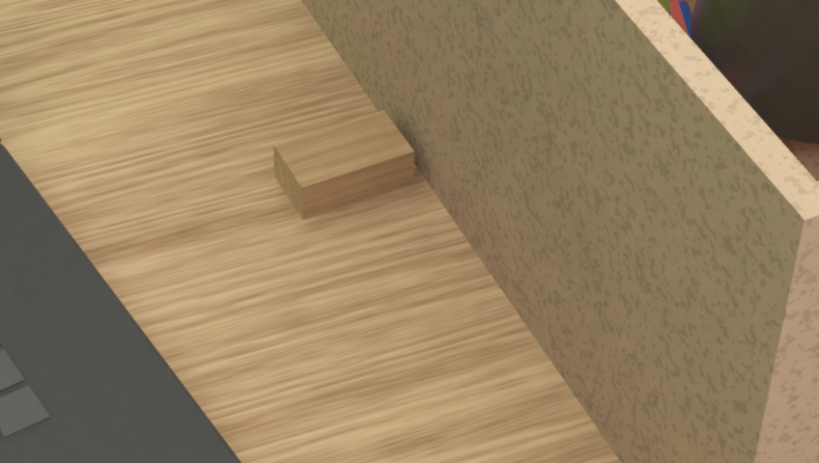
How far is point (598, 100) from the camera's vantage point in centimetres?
62.0

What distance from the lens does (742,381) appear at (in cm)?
58.6

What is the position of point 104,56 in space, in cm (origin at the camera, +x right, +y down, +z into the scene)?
(-12.2, -7.0, 83.2)

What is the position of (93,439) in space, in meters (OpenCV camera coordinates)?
(-0.103, 0.068, 0.676)

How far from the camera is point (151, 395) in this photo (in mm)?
689

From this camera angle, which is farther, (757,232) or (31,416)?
(31,416)

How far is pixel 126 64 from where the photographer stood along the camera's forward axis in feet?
2.720

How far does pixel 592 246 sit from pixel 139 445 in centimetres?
16.0

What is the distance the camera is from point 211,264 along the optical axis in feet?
2.460

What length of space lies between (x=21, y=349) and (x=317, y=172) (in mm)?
129

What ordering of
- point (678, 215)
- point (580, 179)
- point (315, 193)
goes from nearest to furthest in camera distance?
point (678, 215) < point (580, 179) < point (315, 193)

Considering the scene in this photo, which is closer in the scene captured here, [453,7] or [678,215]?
[678,215]

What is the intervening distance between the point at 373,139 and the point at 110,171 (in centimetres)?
10.1

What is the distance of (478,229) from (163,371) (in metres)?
0.128

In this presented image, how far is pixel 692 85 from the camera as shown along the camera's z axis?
0.563 m

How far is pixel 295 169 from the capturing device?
0.762 m

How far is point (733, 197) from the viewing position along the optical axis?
1.832 feet

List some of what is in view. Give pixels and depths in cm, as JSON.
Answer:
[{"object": "block", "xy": [343, 164], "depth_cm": 76.4}]
